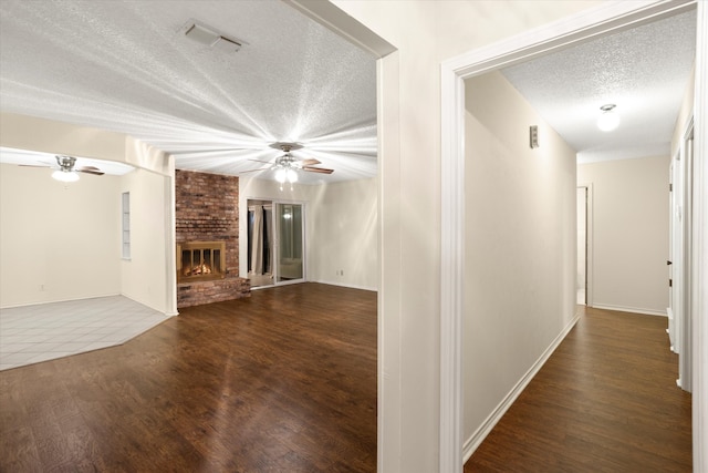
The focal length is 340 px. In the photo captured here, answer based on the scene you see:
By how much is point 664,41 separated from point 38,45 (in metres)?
3.97

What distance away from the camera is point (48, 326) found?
4.78 meters

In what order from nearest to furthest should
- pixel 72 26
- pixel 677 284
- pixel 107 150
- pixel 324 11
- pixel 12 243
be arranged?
pixel 324 11 → pixel 72 26 → pixel 677 284 → pixel 107 150 → pixel 12 243

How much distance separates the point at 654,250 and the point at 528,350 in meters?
3.87

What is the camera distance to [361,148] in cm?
484

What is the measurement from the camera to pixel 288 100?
9.98 feet

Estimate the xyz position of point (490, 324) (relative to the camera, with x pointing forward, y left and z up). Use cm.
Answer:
(229, -93, -59)

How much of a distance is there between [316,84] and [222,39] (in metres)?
0.84

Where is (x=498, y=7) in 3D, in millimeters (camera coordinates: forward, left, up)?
(1427, -612, 971)

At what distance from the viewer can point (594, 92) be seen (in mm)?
2879

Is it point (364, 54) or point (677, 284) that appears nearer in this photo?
point (364, 54)

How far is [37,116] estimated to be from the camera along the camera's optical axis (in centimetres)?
350

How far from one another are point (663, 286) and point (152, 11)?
6.95m

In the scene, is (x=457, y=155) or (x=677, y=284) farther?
(x=677, y=284)

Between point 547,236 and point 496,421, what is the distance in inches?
80.8

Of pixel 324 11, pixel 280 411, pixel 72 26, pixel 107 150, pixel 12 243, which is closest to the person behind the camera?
pixel 324 11

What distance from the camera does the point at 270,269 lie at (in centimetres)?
834

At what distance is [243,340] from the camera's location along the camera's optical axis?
407 centimetres

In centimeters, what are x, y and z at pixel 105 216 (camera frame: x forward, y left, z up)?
(690, 510, 41)

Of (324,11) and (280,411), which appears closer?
(324,11)

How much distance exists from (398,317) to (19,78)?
338cm

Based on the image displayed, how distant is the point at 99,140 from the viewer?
4.00 m

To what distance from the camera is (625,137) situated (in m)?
4.22
